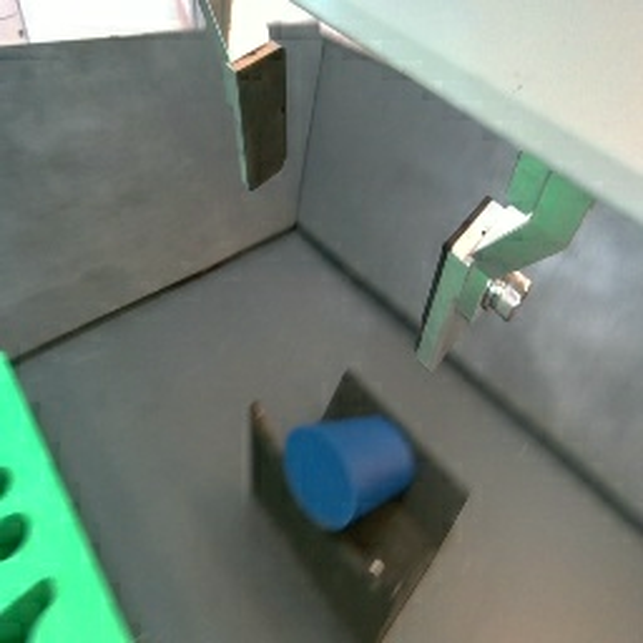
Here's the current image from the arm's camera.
Input: Order the small matte blue oval peg at (345, 473) and the small dark notched fixture block at (410, 543) by distance to the camera: which is closest?
Output: the small matte blue oval peg
Input: distance from the small dark notched fixture block at (410, 543) to the small matte blue oval peg at (345, 473)?
Output: 0.103 meters
Input: please estimate depth for the point at (370, 501)
Output: 0.231 meters
Input: Can you measure the point at (134, 345) to the point at (151, 543)?
Output: 0.160 meters
Input: depth from camera for the point at (390, 332)
Output: 0.431 meters
Input: From where this photo was taken, how far away is the point at (104, 257)?
Output: 0.394 meters
Input: Give me the range from the camera to the point at (435, 325).
Output: 0.118 meters
Input: distance from camera to the point at (134, 345)?
Output: 0.381 meters
